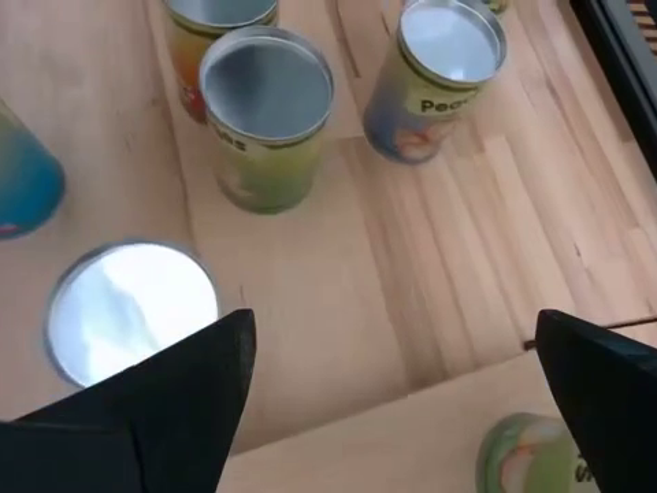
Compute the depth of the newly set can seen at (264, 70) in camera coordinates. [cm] Approximately 22.9 centimeters.
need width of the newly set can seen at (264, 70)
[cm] Approximately 6.1 centimeters.
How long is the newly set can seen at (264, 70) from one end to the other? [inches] It's about 4.3 inches long.
